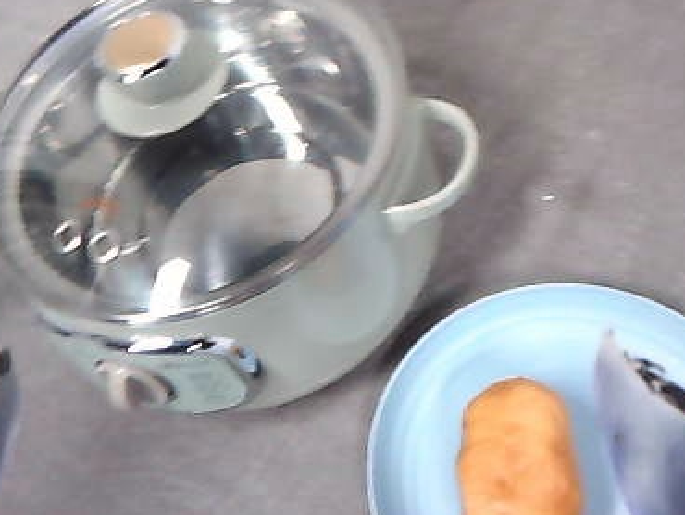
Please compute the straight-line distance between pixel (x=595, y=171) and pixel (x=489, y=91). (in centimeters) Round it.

10

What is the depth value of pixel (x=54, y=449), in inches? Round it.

20

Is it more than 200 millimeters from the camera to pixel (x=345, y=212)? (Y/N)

Y

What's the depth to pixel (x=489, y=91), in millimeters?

574

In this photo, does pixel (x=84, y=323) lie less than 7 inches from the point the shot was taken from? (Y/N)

N

